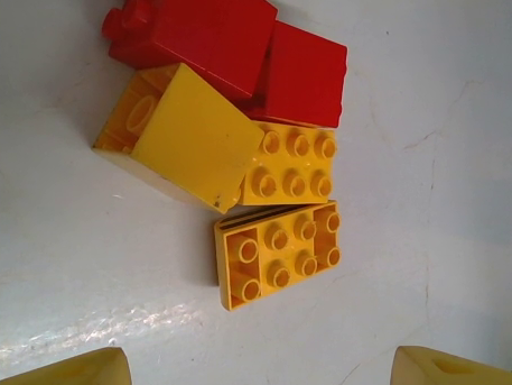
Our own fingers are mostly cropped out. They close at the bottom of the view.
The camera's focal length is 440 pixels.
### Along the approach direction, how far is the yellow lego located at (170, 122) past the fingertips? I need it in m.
Roughly 0.054 m

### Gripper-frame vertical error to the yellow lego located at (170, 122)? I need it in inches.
1.5 in up

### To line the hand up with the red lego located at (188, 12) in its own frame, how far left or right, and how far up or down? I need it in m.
0.020 m left / 0.067 m up

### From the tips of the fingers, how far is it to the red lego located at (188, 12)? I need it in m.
Roughly 0.097 m

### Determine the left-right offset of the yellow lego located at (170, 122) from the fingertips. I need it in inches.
1.0 in left

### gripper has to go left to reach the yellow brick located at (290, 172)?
No

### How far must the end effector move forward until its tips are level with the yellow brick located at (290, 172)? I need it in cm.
Roughly 9.5 cm

